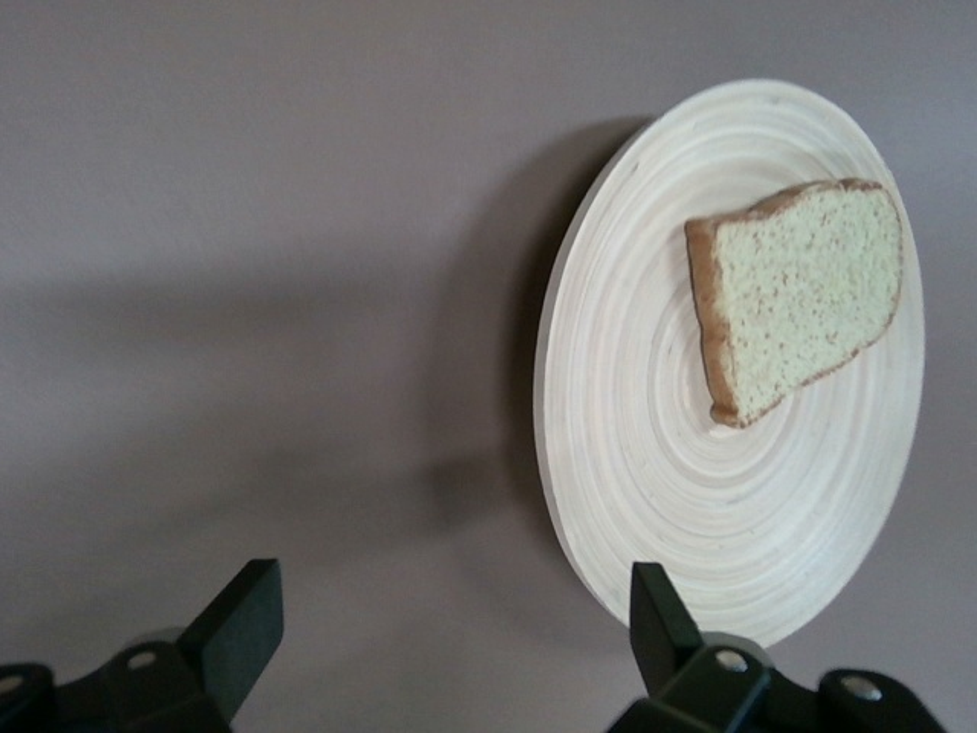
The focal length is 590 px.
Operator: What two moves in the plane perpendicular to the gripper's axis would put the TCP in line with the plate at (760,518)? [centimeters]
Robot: Right 17.3 centimetres, down 4.3 centimetres
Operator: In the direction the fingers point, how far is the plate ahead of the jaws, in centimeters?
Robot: Approx. 19.2 centimetres
